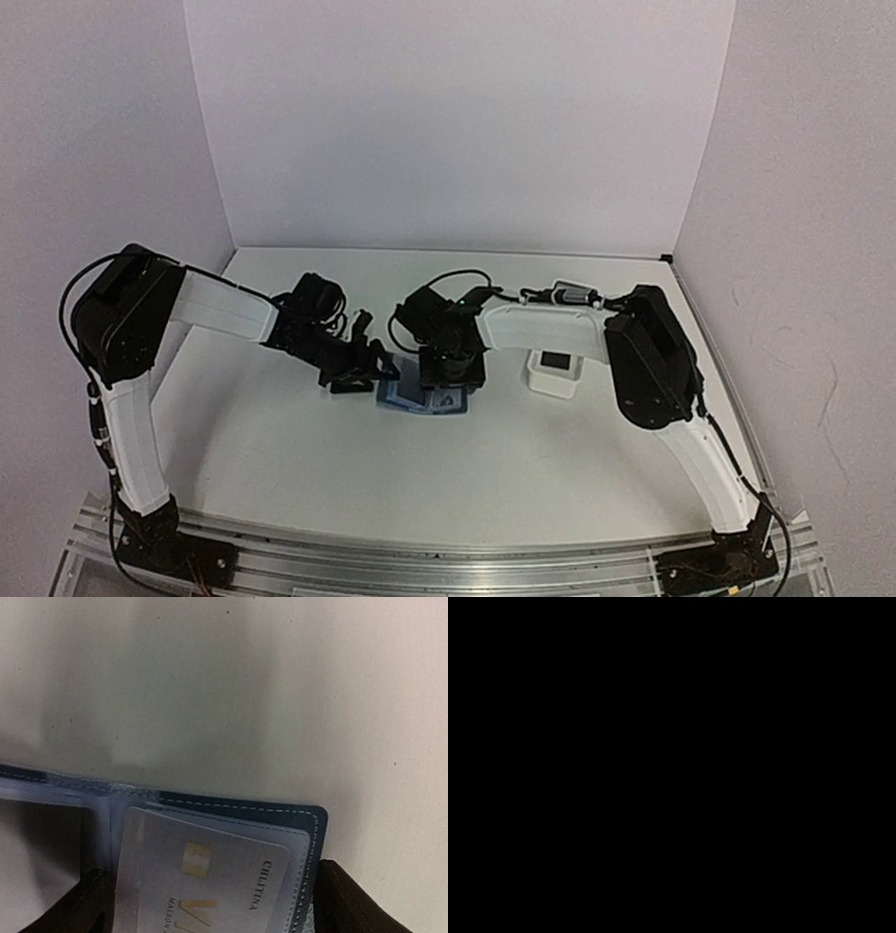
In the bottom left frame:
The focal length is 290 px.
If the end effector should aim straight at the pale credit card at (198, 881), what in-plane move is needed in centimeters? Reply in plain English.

Translate 0.3 centimeters to the left and 0.6 centimeters up.

